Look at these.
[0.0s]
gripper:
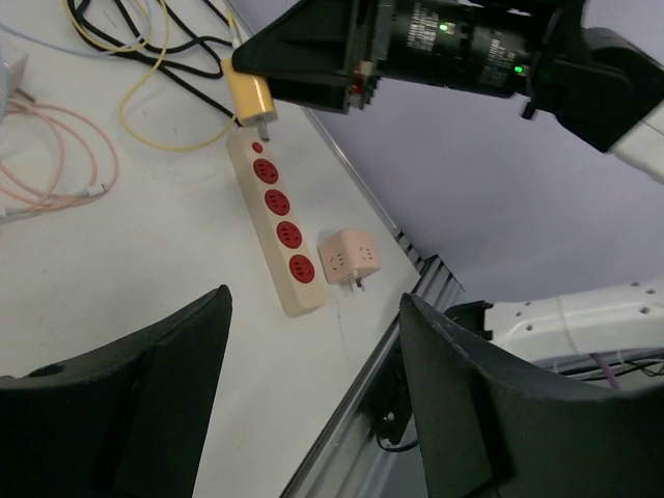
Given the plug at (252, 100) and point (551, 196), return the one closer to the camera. plug at (252, 100)
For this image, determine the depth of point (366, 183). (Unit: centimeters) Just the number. 78.0
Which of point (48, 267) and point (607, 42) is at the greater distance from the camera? point (48, 267)
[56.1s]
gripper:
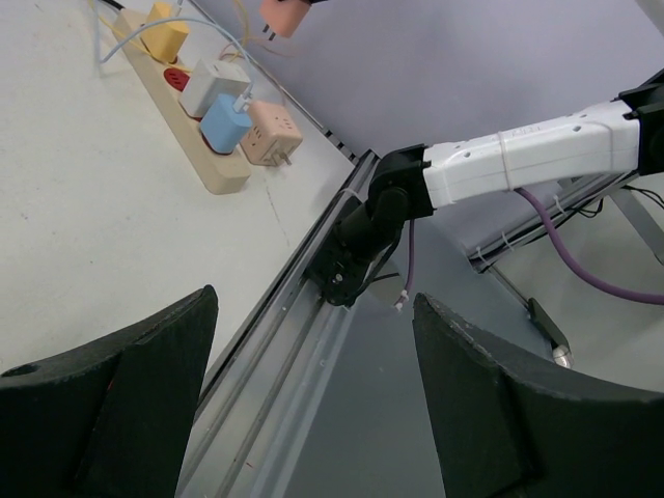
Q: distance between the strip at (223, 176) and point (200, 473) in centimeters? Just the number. 27.5
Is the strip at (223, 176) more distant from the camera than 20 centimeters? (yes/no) Yes.
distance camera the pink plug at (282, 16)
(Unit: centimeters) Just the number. 41.9
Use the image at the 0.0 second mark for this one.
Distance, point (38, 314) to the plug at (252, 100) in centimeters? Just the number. 23.1
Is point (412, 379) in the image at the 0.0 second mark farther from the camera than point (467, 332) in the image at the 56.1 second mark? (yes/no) Yes.
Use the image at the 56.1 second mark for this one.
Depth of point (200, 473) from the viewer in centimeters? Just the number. 28.1
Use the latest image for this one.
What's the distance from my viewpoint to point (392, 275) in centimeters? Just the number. 58.0
